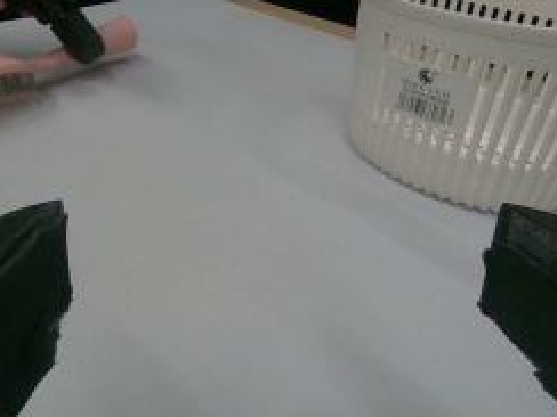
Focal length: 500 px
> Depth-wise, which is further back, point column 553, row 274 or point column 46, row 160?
point column 46, row 160
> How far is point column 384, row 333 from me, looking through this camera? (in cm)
20.8
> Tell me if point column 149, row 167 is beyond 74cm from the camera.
No.
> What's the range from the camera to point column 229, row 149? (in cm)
32.4
